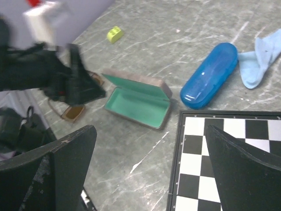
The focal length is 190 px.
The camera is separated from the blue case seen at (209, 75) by 15.0 inches.
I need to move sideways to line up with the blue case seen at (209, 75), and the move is 4.4 inches right.
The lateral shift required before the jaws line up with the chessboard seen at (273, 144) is 7.7 inches right.
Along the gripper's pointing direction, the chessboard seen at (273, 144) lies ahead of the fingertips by 2.6 inches.
